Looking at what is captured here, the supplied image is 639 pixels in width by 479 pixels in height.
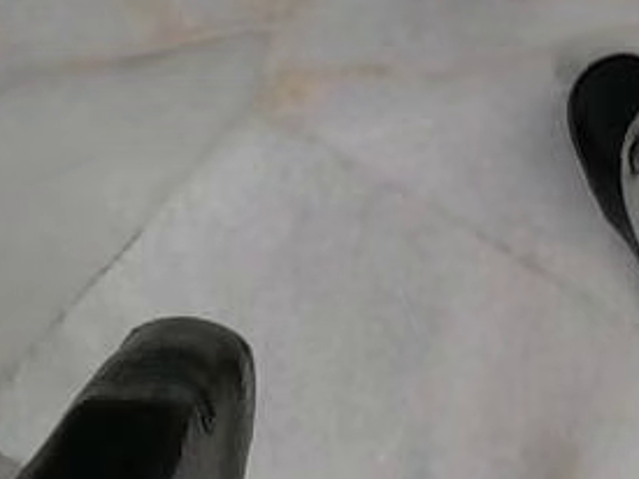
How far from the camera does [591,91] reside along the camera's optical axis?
57.5cm

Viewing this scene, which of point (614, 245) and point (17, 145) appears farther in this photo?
point (17, 145)

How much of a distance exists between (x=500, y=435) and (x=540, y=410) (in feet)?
0.104

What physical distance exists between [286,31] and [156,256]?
17.3 cm

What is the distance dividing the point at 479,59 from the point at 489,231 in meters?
0.108

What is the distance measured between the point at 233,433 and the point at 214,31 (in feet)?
1.842

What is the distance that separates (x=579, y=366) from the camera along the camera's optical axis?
599mm

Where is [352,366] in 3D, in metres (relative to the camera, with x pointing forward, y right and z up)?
(0.635, 0.023, -0.086)

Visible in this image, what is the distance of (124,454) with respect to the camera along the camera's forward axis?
0.230ft

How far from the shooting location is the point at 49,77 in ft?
2.164

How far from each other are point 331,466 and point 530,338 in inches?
6.43

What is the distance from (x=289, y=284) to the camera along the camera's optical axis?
639 millimetres

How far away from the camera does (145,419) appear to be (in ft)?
0.245

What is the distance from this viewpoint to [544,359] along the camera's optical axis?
0.605 metres

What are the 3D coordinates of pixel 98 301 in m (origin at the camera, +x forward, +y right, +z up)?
(0.669, -0.150, -0.044)

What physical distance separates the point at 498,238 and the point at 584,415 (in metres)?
0.129

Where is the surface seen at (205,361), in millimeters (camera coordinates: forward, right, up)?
(88, -10, -11)

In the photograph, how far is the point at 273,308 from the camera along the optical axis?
0.644 m

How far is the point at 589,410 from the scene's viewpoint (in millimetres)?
600
